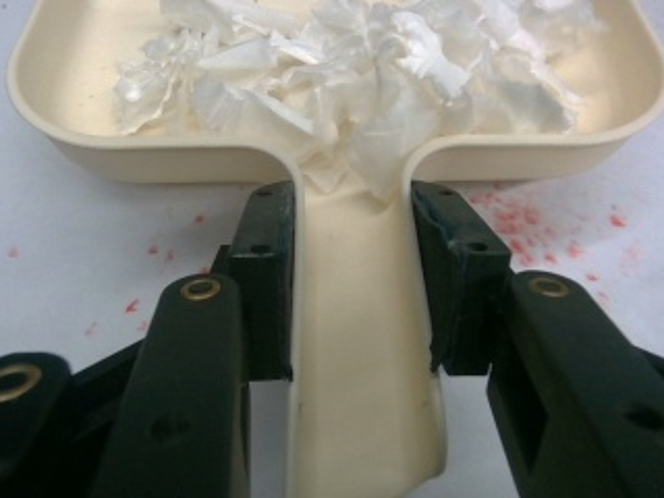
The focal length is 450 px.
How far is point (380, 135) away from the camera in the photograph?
0.100 metres

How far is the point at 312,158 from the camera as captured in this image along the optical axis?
0.104 m

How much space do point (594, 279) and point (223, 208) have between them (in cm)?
11.5

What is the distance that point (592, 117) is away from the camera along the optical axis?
116 mm

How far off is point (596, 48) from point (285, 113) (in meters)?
0.089

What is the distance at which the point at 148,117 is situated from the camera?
0.113m

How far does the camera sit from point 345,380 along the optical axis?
0.089 metres

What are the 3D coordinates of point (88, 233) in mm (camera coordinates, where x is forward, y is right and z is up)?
(136, -74, 5)

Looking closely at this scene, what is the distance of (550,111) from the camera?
107mm

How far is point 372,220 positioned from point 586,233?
3.14 inches

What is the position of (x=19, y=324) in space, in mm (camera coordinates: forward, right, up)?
(128, -90, -22)

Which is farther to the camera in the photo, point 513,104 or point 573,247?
point 573,247

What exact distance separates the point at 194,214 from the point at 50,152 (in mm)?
52

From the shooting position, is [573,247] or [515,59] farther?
[573,247]

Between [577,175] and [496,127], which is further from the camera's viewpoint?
[577,175]

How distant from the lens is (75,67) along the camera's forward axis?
121 millimetres

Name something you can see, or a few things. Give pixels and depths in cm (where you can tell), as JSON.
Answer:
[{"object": "scraps", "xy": [353, 63], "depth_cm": 10.8}, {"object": "pan", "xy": [73, 133]}, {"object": "handle", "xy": [349, 343]}]

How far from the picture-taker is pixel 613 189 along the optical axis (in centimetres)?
14.4
